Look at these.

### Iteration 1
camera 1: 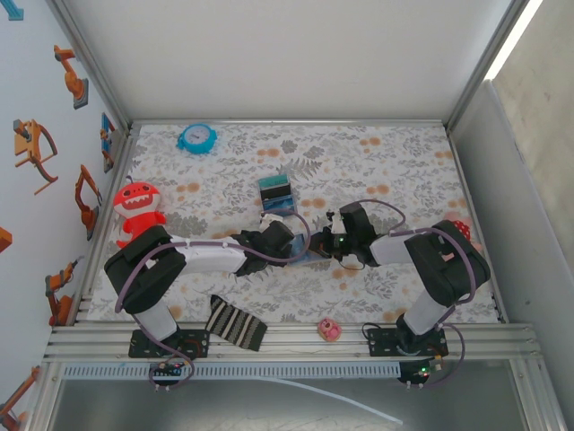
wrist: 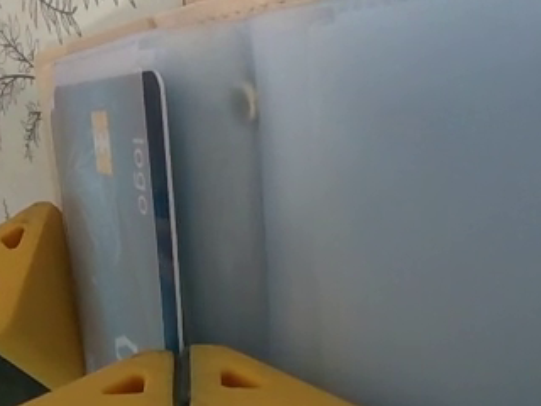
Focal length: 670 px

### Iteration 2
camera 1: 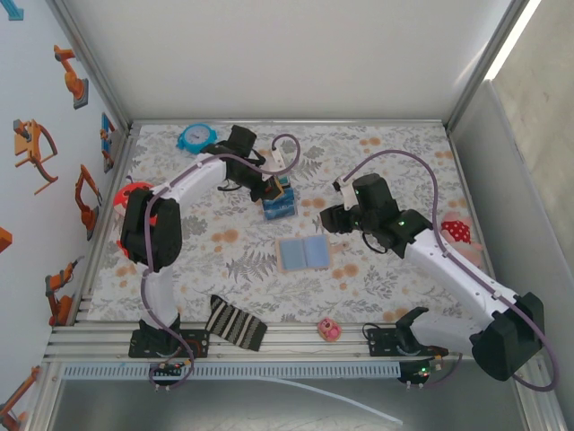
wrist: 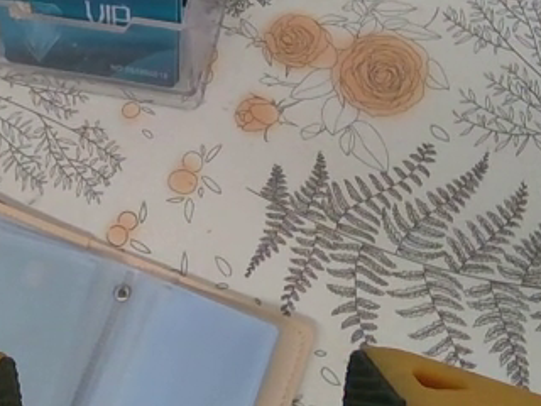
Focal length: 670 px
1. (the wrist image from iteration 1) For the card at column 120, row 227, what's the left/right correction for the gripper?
left: 0.011m
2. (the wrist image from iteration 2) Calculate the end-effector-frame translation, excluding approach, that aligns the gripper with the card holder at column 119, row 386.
left: 0.025m, then down: 0.132m
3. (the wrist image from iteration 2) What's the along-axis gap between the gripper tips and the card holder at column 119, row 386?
around 0.125m
